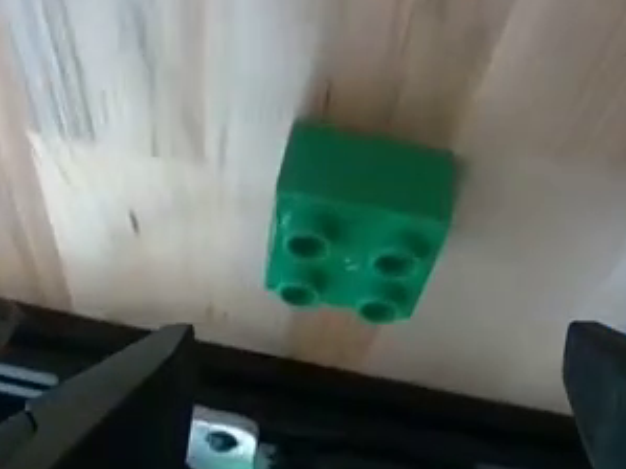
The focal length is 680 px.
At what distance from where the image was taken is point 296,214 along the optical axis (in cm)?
12.4

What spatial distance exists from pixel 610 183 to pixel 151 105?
9.4cm

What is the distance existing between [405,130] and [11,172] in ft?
0.309

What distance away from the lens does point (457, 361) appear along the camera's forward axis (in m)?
0.199

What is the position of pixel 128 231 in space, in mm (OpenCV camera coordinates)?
(-47, -1, 173)

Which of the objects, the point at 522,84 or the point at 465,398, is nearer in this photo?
the point at 522,84

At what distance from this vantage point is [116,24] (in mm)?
123

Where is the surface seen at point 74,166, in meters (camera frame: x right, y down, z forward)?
(-0.055, -0.016, 0.156)

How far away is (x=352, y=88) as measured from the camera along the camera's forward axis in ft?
0.416

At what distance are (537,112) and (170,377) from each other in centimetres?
8.1

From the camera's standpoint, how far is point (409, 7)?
0.112m

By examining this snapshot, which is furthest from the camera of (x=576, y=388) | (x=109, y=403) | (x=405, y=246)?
(x=405, y=246)

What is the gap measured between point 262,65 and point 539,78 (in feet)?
0.163

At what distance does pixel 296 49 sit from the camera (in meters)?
0.122

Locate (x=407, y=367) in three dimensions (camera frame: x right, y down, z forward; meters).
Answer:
(0.029, 0.040, 0.205)

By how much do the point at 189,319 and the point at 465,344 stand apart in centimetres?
8.1

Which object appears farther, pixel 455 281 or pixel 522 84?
pixel 455 281

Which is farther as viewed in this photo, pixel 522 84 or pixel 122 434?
pixel 522 84

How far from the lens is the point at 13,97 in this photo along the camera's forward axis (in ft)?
0.464

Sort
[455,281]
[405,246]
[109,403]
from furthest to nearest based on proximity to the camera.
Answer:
[455,281] → [405,246] → [109,403]

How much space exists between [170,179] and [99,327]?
77 mm

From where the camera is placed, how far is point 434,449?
20.1 cm

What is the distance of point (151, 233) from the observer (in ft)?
0.564
